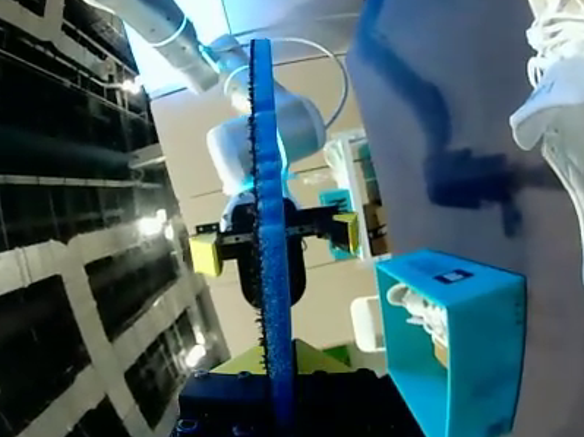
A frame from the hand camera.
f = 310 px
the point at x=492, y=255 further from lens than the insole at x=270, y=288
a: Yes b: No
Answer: a
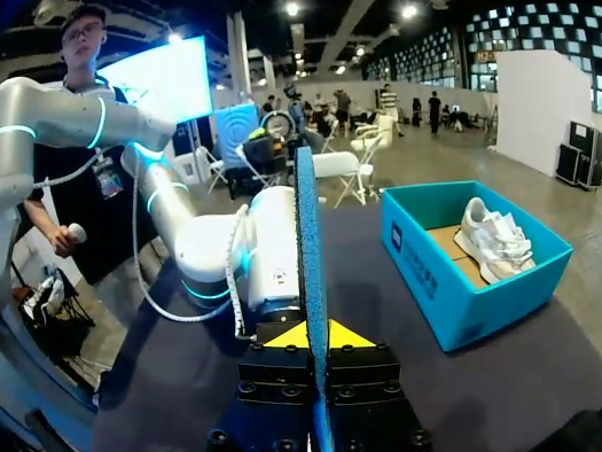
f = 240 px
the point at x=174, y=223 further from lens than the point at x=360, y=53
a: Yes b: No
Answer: b
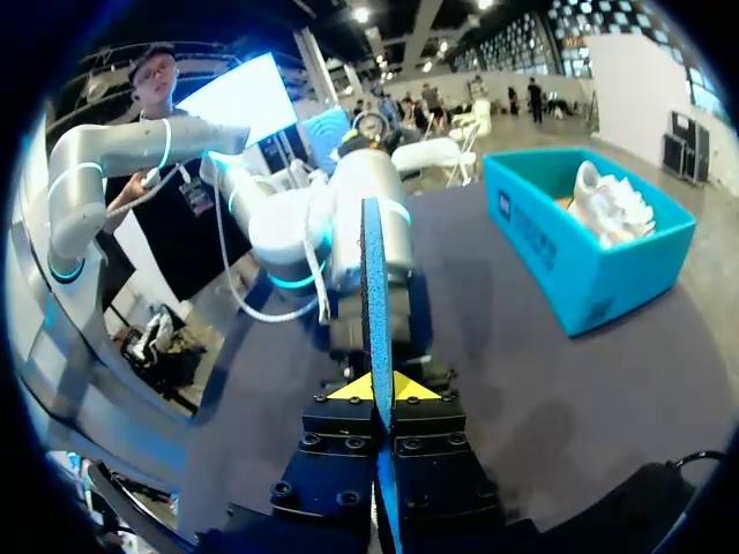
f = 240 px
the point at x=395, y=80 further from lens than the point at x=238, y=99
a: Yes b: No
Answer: a
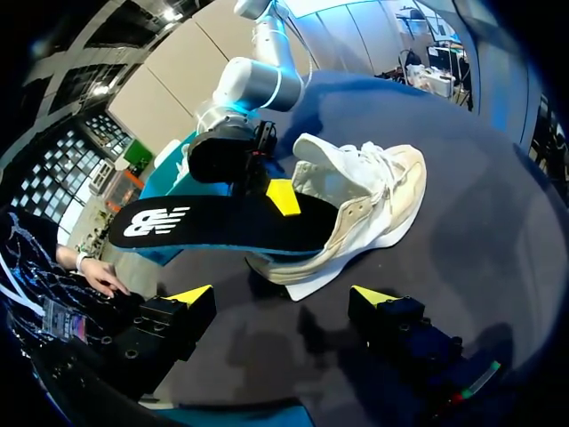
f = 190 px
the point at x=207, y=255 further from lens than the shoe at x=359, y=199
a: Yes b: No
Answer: a
